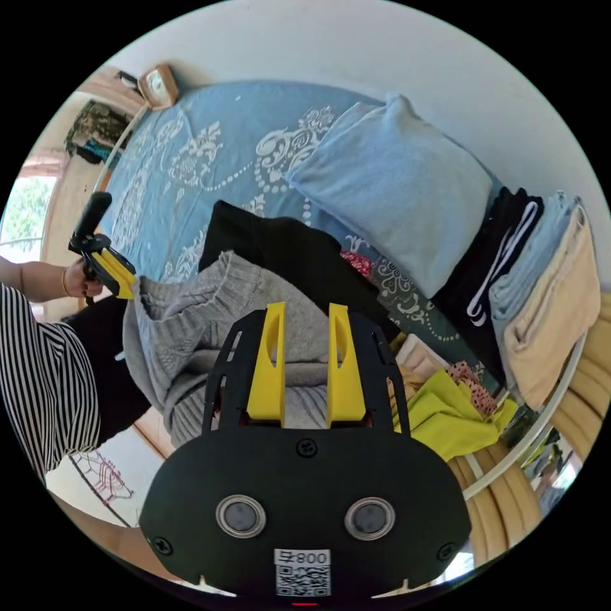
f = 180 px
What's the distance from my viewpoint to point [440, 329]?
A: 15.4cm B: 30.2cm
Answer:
B: 30.2cm
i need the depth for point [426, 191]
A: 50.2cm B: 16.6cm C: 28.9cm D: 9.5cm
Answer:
B: 16.6cm
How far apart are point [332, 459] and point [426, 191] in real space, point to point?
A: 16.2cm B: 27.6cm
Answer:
B: 27.6cm
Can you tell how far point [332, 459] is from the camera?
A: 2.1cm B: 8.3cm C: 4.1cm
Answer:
C: 4.1cm
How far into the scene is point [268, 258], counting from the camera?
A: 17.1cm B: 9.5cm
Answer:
A: 17.1cm
